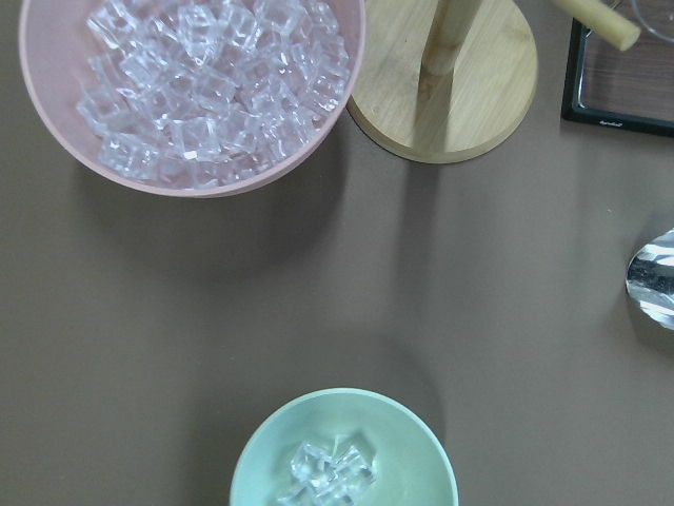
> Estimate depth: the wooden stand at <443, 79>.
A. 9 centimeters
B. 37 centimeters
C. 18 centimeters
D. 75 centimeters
B
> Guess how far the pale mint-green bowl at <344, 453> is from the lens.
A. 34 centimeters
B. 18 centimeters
A
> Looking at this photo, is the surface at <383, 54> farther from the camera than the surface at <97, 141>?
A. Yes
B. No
A
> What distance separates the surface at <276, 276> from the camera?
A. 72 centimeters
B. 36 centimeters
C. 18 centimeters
B
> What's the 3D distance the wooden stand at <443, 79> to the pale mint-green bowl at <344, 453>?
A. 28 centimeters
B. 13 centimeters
A
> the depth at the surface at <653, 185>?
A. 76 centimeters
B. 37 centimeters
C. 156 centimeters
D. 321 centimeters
B
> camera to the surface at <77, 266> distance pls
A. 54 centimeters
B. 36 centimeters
B
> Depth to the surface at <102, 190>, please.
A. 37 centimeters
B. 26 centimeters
A
